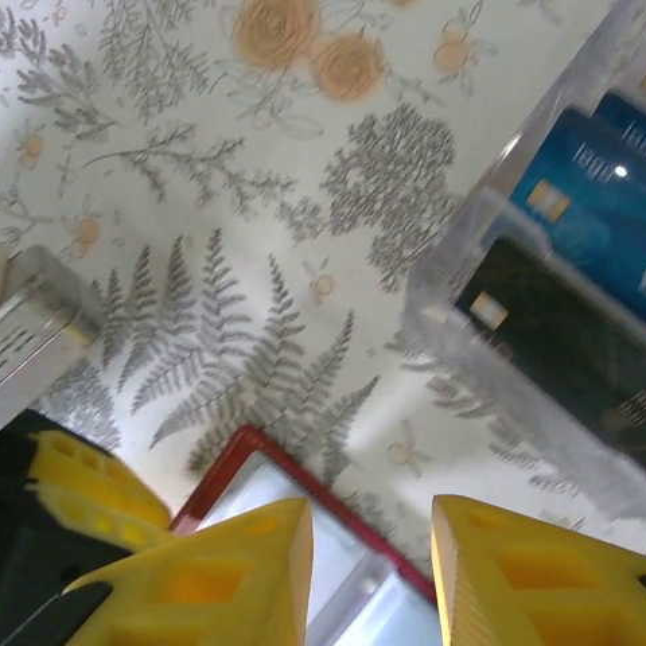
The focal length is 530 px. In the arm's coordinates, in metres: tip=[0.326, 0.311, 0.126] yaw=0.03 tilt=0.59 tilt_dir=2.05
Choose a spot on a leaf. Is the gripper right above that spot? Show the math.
Leaf: at (298, 127)
Spot straight below the gripper: (450, 441)
Error right in the image ≈ -0.059 m
Error up in the image ≈ 0.130 m
Image right, in the arm's axes = (cos(yaw), sin(yaw)) = (cos(0.03), sin(0.03)) = (1.000, 0.030)
Image up, in the arm's axes = (-sin(yaw), cos(yaw)) = (-0.030, 1.000)
Move = error right * image right + error up * image up = -0.059 * (1.000, 0.030) + 0.130 * (-0.030, 1.000) = (-0.063, 0.128) m
Goal = tip + move = (0.326, 0.311) + (-0.063, 0.128) = (0.263, 0.439) m
Distance to move = sqrt((-0.063)^2 + 0.128^2) = 0.143 m
Lined up (within 0.02 m)? 0.143 >= 0.02, so no
